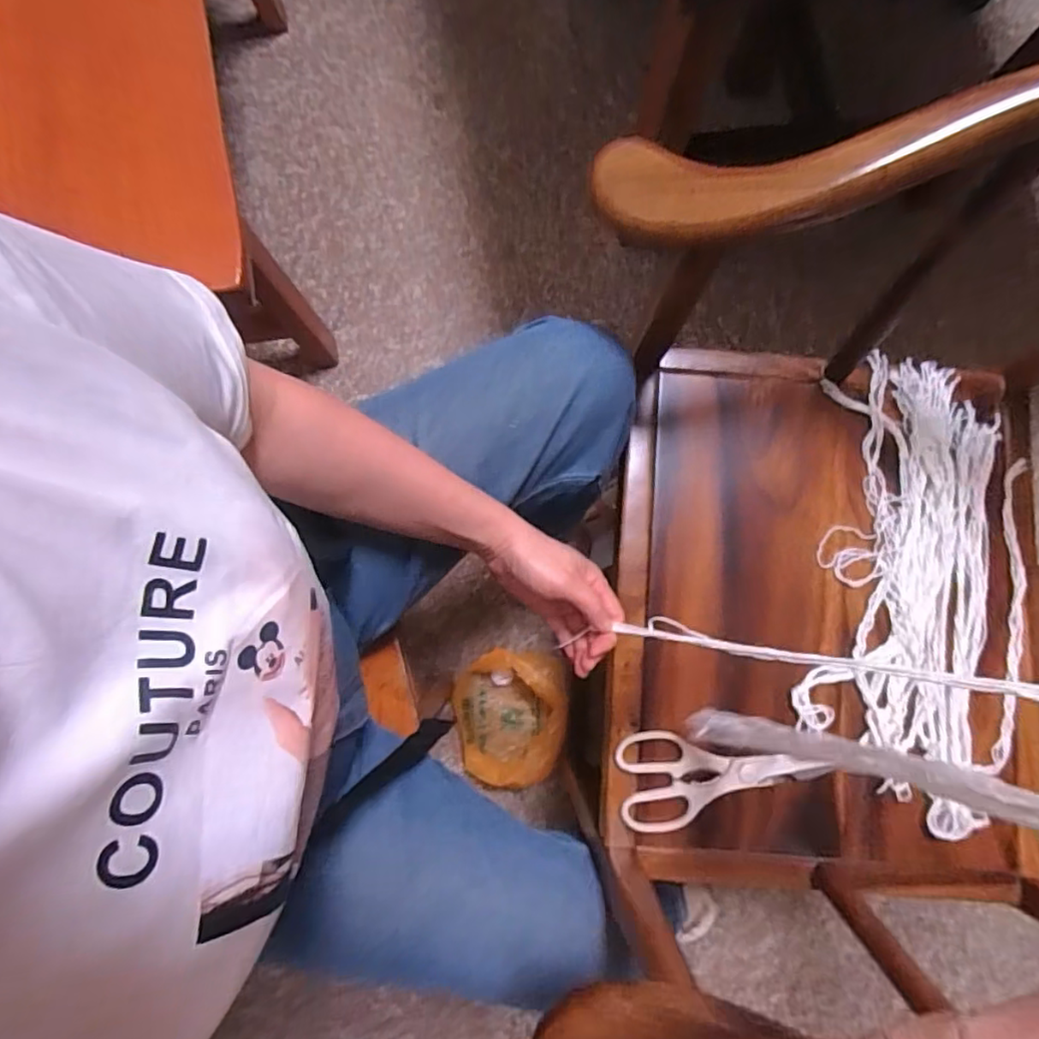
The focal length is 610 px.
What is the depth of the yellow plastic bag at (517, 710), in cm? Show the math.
Edge pixels: (509, 649), (509, 791)
Real span parallel to the image plane ~ 21.6 cm
Apparent span = 791 - 649 = 142 px
Depth = focal length * real span / apparent span = 610 * 21.6 / 142 = 92.8 cm
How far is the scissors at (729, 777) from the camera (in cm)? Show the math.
Edge pixels: (630, 795), (828, 773)
Real span parallel to the image plane ~ 18.2 cm
Apparent span = sqrt((828 - 630)**2 + (795 - 773)**2) = 199 px
Depth = focal length * real span / apparent span = 610 * 18.2 / 199 = 55.8 cm
